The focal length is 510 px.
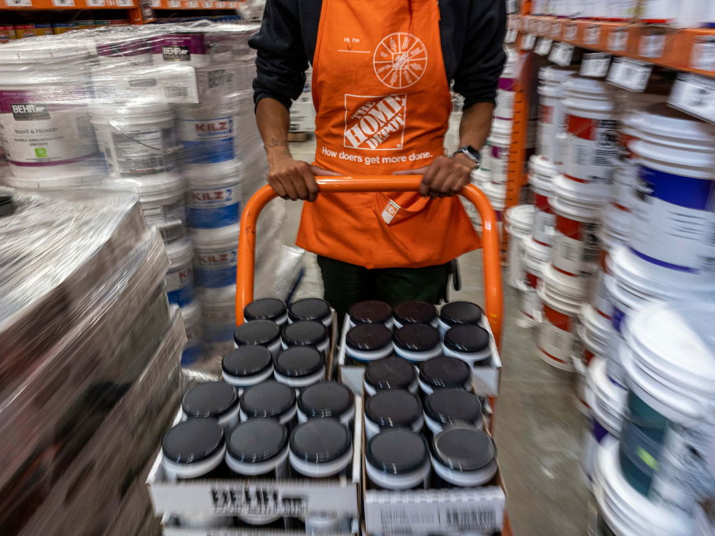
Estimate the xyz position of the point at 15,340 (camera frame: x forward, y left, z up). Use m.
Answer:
(0.64, 0.43, -0.09)

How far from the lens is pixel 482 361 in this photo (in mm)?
892

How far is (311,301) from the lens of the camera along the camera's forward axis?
3.55 ft

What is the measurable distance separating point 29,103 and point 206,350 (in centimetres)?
109

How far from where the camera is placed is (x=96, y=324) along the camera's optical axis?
2.60 ft

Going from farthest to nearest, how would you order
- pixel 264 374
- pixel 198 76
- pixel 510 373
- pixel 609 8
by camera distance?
1. pixel 510 373
2. pixel 198 76
3. pixel 609 8
4. pixel 264 374

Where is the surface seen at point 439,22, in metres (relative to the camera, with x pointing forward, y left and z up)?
(1.23, -0.20, 0.59)

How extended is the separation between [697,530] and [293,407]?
1.93 feet

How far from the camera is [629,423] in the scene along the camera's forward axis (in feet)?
2.64

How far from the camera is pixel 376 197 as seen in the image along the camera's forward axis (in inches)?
52.4

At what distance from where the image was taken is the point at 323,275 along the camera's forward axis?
1.56 m

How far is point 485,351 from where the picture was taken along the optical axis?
0.90 metres

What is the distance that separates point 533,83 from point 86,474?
2659mm

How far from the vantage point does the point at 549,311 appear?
6.90ft

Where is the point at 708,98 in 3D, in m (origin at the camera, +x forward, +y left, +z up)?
(0.78, -0.53, 0.26)

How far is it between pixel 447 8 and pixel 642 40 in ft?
1.47

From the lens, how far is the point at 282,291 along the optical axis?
94.4 inches

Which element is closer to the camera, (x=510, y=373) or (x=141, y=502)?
(x=141, y=502)

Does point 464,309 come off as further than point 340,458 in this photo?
Yes

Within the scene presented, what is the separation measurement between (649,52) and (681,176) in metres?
0.25

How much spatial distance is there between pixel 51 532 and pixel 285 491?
33 centimetres

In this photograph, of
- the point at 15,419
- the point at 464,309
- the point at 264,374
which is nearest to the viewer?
the point at 15,419
